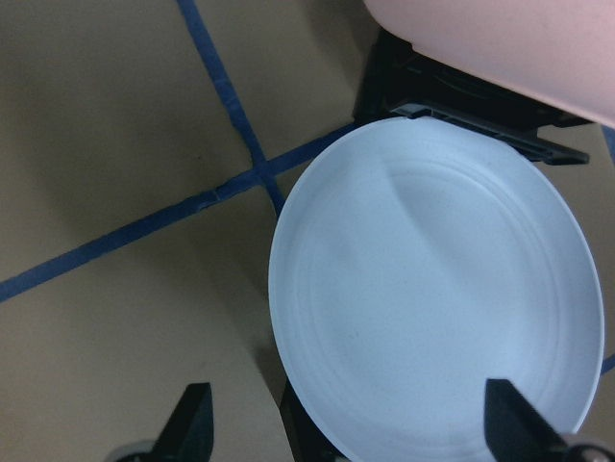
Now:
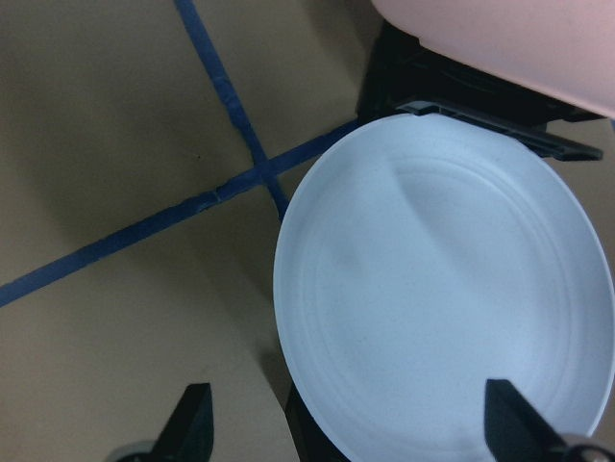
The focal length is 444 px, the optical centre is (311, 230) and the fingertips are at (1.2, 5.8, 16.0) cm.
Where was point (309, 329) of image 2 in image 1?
[300, 326]
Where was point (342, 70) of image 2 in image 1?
[340, 74]
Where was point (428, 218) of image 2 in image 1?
[421, 220]
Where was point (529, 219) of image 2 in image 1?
[520, 222]
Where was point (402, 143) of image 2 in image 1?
[396, 146]
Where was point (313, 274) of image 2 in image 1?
[305, 273]
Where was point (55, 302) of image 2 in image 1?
[58, 296]
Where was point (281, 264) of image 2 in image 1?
[276, 261]
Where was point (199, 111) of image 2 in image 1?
[200, 112]
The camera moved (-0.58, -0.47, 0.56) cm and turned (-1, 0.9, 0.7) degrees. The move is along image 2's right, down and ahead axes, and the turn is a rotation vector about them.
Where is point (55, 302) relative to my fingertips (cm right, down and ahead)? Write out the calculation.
In image 1: (58, 296)
Lens distortion: small
Without the rotation = (58, 296) rotated by (1, -0.9, -0.7) degrees = (50, 292)
Disparity in y = 292 - 302 = -10 px
Pixels from centre = 292 - 230 = 62 px
Depth = (focal length * move down - pixels from centre * move ahead) / disparity = (444 * (-0.47) - 62 * 0.56) / (-10) = (-208.68 - 34.72) / (-10) = -243.4 / (-10) = 24.3 cm
Right of the camera = (x - centre x) * depth / focal length = (55 - 311) * 24.3 / 444 = -14.0 cm
Down from the camera = (y - centre y) * depth / focal length = (302 - 230) * 24.3 / 444 = 3.9 cm
From the fingertips = (right, down, depth) - fingertips = (-14.0, 3.9, 24.3) - (1.2, 5.8, 16.0) = (-15.2, -1.9, 8.3) cm
Would the fingertips close on that exact spot? no
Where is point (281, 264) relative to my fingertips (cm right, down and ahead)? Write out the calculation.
In image 1: (276, 261)
Lens distortion: small, but the shift is too small to rely on once the turn is undone
Depth: about 22.1 cm
Right of the camera = (x - centre x) * depth / focal length = (281 - 311) * 22.1 / 444 = -1.5 cm
Down from the camera = (y - centre y) * depth / focal length = (264 - 230) * 22.1 / 444 = 1.7 cm
From the fingertips = (right, down, depth) - fingertips = (-1.5, 1.7, 22.1) - (1.2, 5.8, 16.0) = (-2.7, -4.1, 6.1) cm
Would the fingertips close on that exact spot? no
